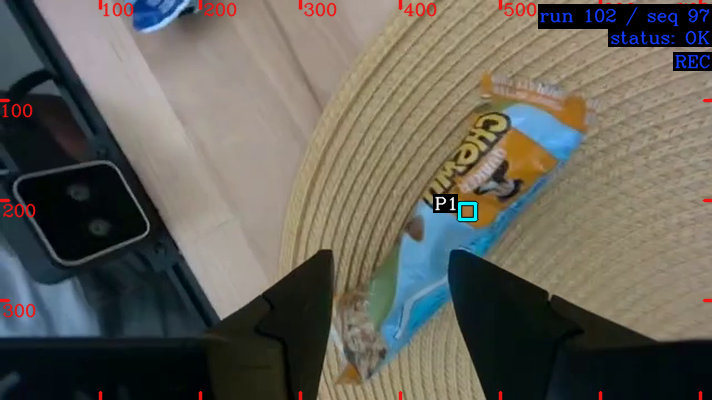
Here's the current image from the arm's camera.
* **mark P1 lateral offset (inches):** right by 1
